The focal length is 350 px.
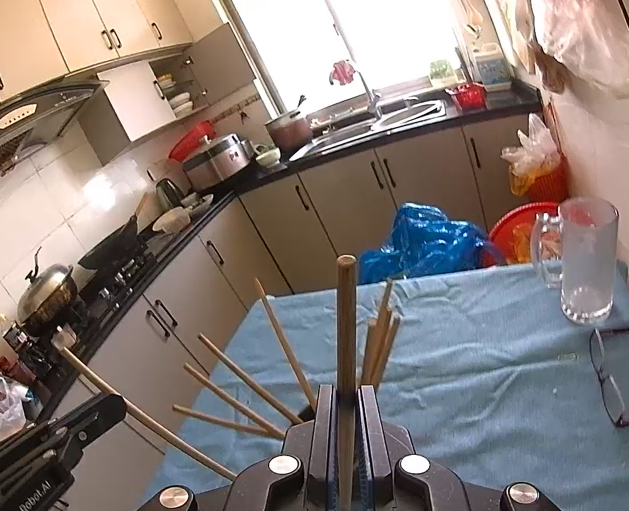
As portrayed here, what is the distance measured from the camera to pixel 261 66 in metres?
1.878

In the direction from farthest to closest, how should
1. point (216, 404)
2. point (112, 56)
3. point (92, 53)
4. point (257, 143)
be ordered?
point (257, 143), point (112, 56), point (92, 53), point (216, 404)

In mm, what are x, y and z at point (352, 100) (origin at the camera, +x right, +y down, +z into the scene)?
(202, -895, 1877)

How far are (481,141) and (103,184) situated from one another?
177.2cm

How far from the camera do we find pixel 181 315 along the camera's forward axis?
4.180ft

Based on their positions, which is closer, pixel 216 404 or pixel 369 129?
pixel 216 404

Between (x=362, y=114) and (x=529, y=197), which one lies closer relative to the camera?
(x=529, y=197)

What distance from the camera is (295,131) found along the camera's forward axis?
1.804 m

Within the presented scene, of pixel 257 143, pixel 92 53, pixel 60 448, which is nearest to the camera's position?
pixel 60 448

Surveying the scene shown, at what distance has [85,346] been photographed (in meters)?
0.908

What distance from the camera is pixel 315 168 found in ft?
4.970

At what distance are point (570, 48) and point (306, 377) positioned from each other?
2.236 feet

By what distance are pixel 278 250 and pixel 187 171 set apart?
637mm

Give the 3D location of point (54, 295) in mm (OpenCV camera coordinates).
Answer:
(-922, 102, 989)

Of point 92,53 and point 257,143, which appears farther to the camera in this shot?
point 257,143

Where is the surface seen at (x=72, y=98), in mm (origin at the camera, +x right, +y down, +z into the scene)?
(-937, -641, 1028)

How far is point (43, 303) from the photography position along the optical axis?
3.127 ft

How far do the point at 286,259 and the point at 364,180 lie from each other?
635 millimetres

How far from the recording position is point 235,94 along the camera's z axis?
1939 mm

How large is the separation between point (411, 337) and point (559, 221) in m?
0.264

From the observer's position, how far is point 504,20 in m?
0.978

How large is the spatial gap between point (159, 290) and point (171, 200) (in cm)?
77.4

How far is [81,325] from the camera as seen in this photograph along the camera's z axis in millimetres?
1045
